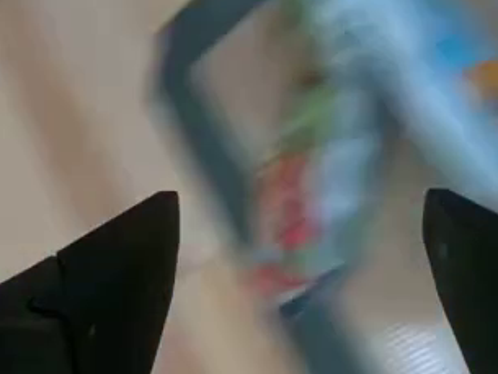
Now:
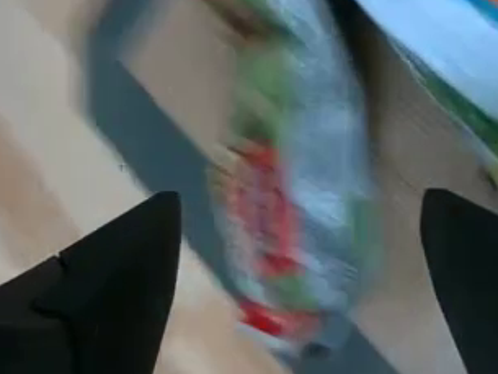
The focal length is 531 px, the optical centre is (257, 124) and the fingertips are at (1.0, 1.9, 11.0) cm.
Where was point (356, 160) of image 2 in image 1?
[372, 177]
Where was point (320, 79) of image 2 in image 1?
[356, 116]
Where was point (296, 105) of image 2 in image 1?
[331, 129]
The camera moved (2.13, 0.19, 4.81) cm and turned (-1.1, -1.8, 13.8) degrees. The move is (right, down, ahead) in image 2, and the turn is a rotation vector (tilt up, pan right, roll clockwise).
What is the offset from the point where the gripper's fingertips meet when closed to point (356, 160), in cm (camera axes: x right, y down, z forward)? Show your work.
Same point in image 1: (372, 177)
Lens distortion: small
With the camera's turn undone = (372, 177) rotated by (1.1, 1.8, -13.8) degrees = (397, 136)
Disparity in x = 397 - 356 = 41 px
Pixels from centre = 397 - 257 = 140 px
Depth = (focal length · move right - pixels from centre · move ahead) / disparity = (531 · 2.13 - 140 · 4.81) / 41 = (1131.03 - 673.4) / 41 = 457.63 / 41 = 11.2 cm
Right of the camera = (x - centre x) · depth / focal length = (356 - 257) · 11.2 / 531 = 2.1 cm
Down from the camera = (y - centre y) · depth / focal length = (160 - 124) · 11.2 / 531 = 0.8 cm
From the fingertips = (right, down, depth) - fingertips = (2.1, 0.8, 11.2) - (1.0, 1.9, 11.0) = (1.1, -1.1, 0.2) cm
Between the fingers? maybe
